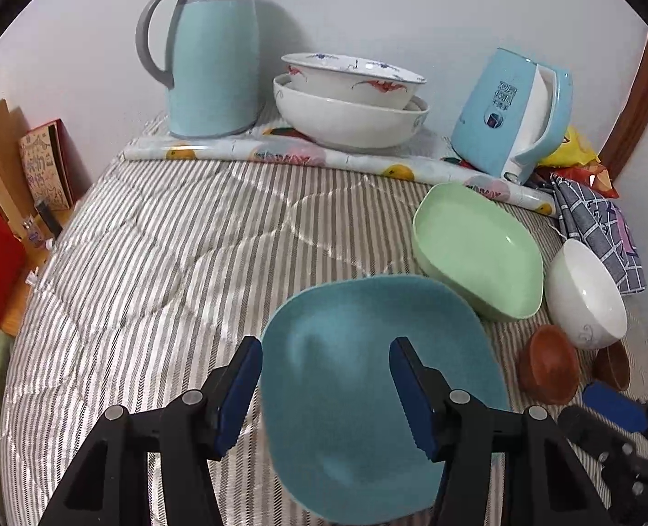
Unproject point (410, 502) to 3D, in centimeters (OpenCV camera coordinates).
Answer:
(4.5, 12.5, 10.2)

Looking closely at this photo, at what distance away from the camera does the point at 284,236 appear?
0.232 metres

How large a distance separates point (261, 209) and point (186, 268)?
8.6 centimetres

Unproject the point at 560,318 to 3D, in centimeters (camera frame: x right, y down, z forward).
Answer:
(21.9, 4.9, 18.7)

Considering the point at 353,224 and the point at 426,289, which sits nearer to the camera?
the point at 426,289

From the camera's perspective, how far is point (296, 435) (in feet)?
0.404

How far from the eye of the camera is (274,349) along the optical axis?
148 mm

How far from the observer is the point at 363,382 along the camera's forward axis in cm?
15.5

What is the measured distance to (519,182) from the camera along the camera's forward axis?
31.2cm

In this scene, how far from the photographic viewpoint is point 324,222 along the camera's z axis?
24.8 centimetres

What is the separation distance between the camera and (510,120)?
27.9 cm

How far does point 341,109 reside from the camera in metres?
0.239

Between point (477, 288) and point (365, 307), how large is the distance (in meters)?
0.125

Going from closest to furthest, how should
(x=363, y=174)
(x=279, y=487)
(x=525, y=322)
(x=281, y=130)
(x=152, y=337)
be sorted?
(x=279, y=487) < (x=152, y=337) < (x=525, y=322) < (x=363, y=174) < (x=281, y=130)

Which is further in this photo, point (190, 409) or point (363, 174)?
point (363, 174)

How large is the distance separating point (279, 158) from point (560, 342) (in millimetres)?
330

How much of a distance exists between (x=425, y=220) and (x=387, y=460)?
0.216 metres

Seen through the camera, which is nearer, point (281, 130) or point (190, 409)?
point (190, 409)

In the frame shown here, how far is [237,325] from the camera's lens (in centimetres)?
18.1

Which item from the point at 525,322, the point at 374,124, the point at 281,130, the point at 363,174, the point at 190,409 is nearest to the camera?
the point at 190,409

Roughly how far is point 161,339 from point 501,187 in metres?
0.396

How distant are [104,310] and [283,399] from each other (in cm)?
15.6

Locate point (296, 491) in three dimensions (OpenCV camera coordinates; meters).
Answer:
(-0.013, 0.107, 0.100)
